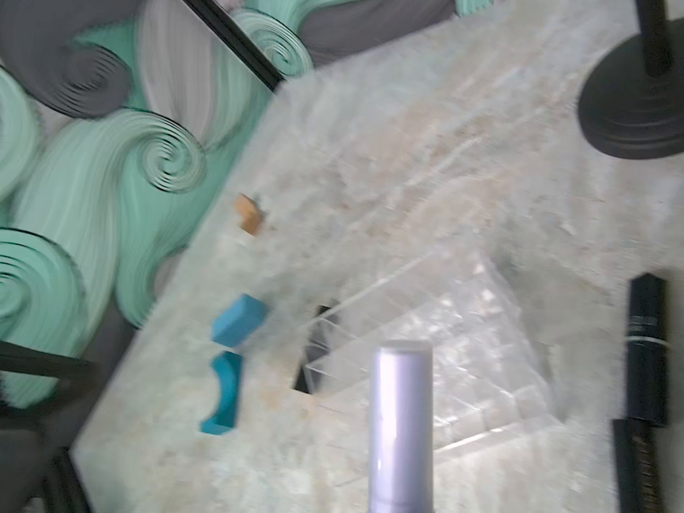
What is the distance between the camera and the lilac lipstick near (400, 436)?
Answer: The lilac lipstick near (400, 436) is at a depth of 0.082 metres.
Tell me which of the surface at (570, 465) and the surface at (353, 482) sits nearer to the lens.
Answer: Between the surface at (353, 482) and the surface at (570, 465), the nearer to the camera turns out to be the surface at (570, 465).
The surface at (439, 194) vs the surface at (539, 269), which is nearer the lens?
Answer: From the camera's viewpoint, the closer of the surface at (439, 194) and the surface at (539, 269) is the surface at (539, 269).
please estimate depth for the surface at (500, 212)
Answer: The camera is separated from the surface at (500, 212) by 0.258 metres.
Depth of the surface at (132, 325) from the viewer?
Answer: From the lens, the surface at (132, 325) is about 0.681 metres away.
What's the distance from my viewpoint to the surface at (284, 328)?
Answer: Measured from the camera, the surface at (284, 328) is 0.376 metres away.
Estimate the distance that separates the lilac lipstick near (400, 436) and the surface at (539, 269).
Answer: The distance from the lilac lipstick near (400, 436) to the surface at (539, 269) is 0.186 metres.
